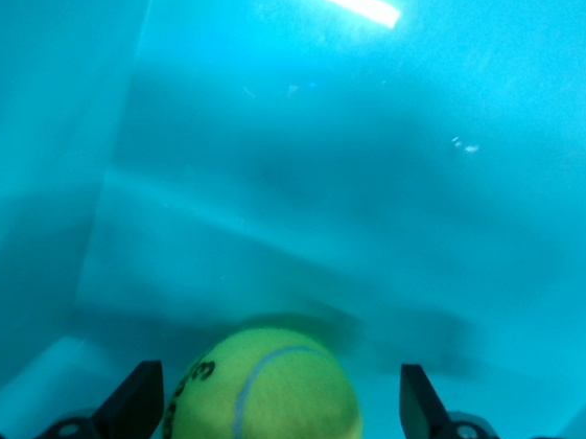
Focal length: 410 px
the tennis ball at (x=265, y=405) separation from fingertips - 37 mm
